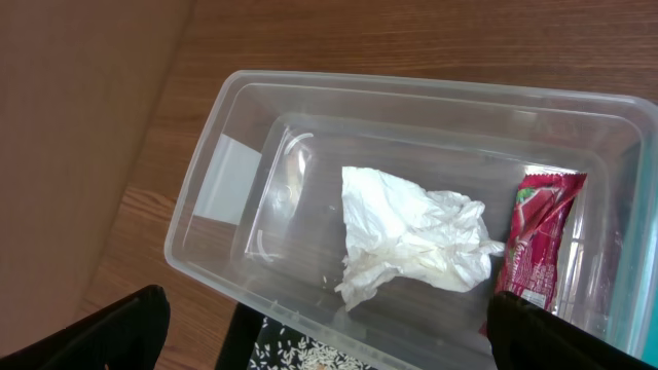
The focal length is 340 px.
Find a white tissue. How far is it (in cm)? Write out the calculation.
Position in the image: (416, 237)
Edges: (346, 238), (502, 247)
Apparent size = sqrt((502 - 346)**2 + (247 - 238)**2) = 156 px
True size ~ 12.2 cm
Depth = focal length * true size / apparent size = 340 * 12.2 / 156 = 26.6 cm
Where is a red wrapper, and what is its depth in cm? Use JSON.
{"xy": [547, 193], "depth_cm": 25.3}
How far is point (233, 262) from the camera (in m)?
0.355
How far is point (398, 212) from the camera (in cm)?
27.9
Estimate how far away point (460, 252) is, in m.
0.258
